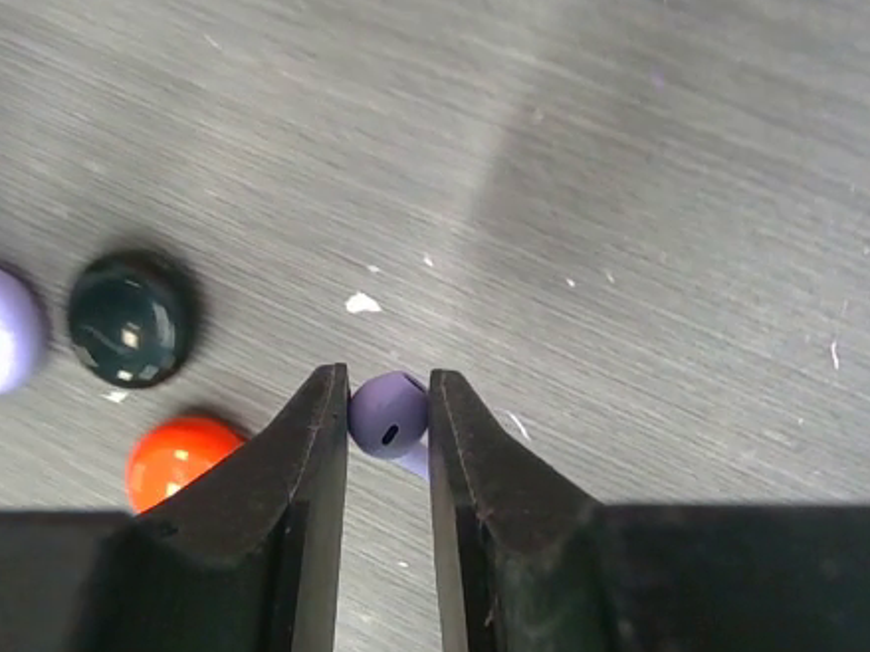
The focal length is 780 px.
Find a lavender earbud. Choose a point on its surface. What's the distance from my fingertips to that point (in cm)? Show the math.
Where the fingertips would meet: at (388, 385), depth ≈ 14.9 cm
Lavender earbud: at (391, 403), depth ≈ 14.9 cm
Ahead = object depth - fingertip depth = 14.9 - 14.9 = 0.0 cm
Right of the fingertips ≈ 0.1 cm
Down from the fingertips ≈ 0.3 cm
Distance = sqrt(ahead^2 + right^2 + down^2) = sqrt(0.0^2 + 0.1^2 + 0.3^2) = 0.3 cm
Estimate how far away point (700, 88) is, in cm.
21.5
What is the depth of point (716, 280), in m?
0.226
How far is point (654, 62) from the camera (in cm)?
21.6
